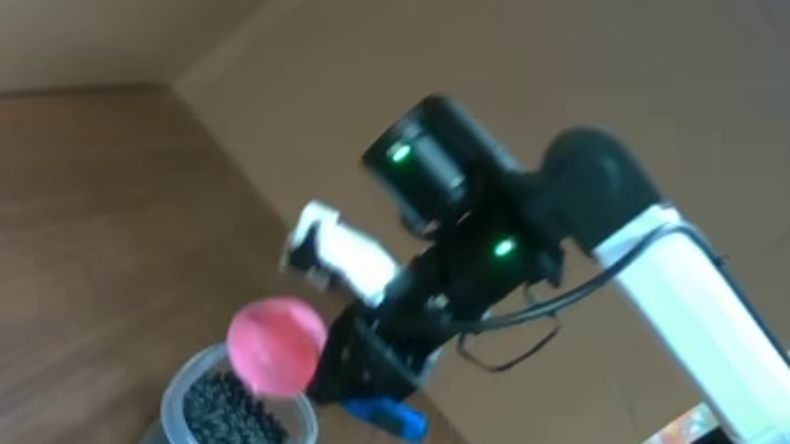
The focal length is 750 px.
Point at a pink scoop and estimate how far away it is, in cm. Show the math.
Pixel: (275, 330)
Edge pixels: (277, 298), (277, 397)
Size in the image = 397 - 298 = 99 px
True size ≈ 7.2 cm
Distance = focal length · true size / size in the image = 750 · 7.2 / 99 = 54.5 cm
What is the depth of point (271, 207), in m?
1.02
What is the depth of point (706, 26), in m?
0.89
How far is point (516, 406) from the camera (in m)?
1.10
